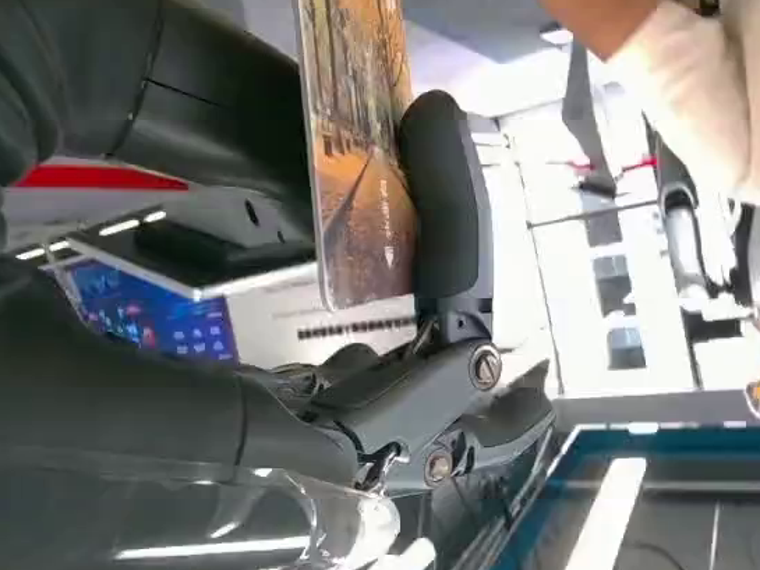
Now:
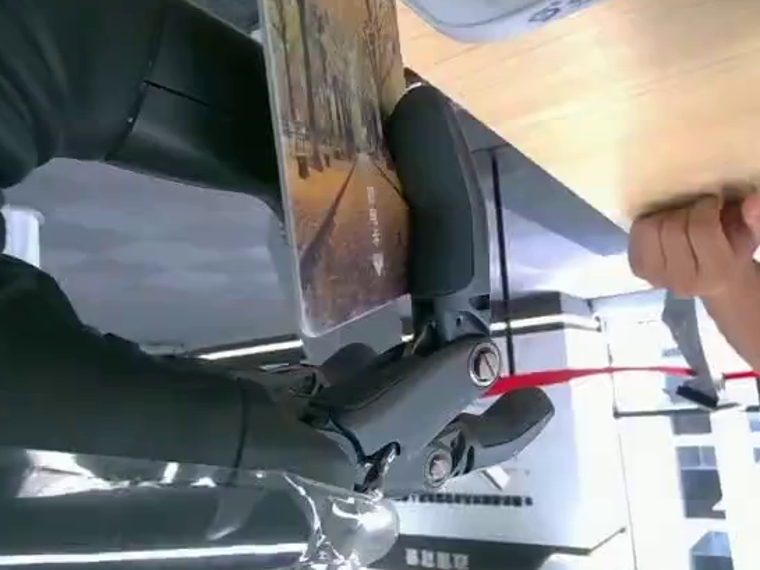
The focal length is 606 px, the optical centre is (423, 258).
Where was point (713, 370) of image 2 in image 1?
[611, 162]
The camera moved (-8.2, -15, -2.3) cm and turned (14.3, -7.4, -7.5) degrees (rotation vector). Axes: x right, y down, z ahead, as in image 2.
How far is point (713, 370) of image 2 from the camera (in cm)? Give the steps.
Match in image 1: (611, 162)
Lens distortion: small
Without the rotation = (611, 162) rotated by (-14.3, 7.4, 7.5) degrees = (702, 345)
Disparity in y = 345 − 370 = -25 px
Pixels from centre = 345 − 258 = 87 px
Depth = (focal length × move down − pixels from centre × move ahead) / disparity = (606 × (-15) − 87 × (-2.3)) / (-25) = (-9090 − (-200.1)) / (-25) = -8889.9 / (-25) = 355.6 cm
